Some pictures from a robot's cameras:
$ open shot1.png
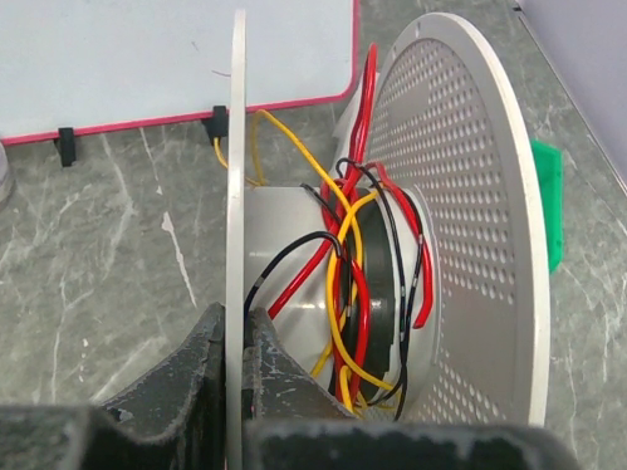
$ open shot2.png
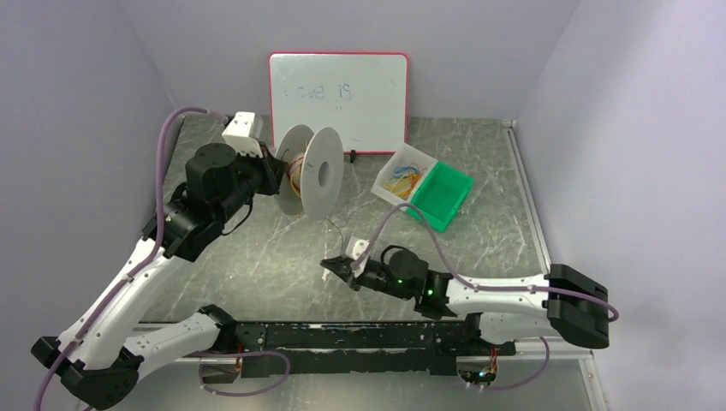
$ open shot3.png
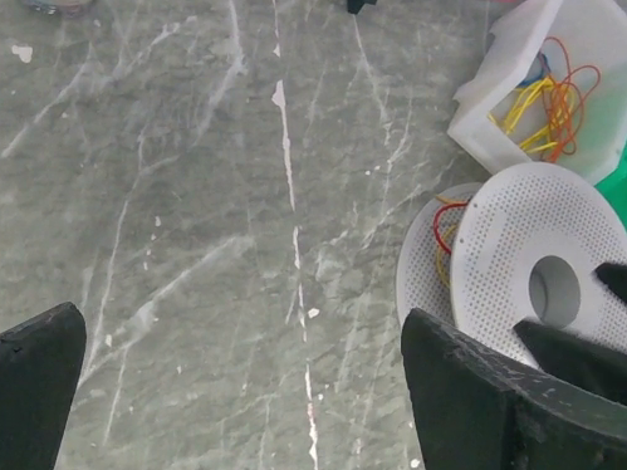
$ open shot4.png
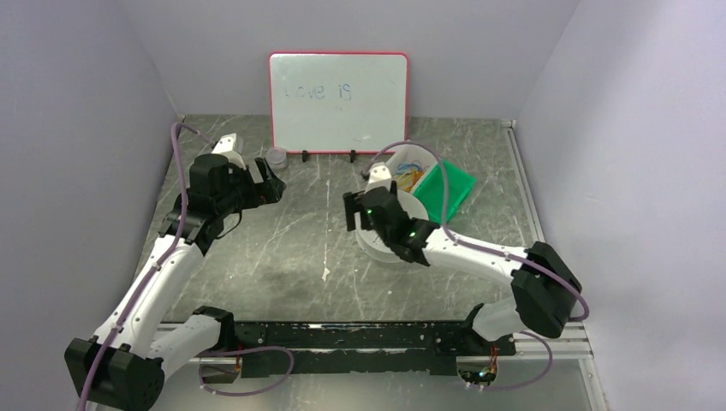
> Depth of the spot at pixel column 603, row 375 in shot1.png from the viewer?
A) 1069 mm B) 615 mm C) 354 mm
B
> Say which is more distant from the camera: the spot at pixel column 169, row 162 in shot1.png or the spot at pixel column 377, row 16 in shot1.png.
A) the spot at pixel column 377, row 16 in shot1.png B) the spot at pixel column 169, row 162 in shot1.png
A
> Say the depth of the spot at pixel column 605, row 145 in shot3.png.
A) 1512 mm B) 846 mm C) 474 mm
C
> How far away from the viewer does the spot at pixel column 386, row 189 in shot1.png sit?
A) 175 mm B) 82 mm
A
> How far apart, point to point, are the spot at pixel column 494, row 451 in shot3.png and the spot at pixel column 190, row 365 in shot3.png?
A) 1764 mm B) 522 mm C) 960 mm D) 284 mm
D
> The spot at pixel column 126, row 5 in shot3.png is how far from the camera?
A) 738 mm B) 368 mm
B
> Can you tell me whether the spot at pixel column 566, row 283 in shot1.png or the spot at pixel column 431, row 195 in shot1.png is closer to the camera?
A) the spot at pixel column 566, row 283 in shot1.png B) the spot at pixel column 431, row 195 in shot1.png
B
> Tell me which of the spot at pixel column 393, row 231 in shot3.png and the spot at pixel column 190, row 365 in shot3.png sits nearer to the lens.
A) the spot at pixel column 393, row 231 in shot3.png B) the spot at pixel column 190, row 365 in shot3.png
B
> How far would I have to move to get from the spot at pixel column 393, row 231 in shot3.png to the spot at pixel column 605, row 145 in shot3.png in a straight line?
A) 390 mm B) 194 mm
B
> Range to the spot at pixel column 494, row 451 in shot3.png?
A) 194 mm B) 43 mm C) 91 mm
C
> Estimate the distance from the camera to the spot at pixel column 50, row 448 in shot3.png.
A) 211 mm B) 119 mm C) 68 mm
B
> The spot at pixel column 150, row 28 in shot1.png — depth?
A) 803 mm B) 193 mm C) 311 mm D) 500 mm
D
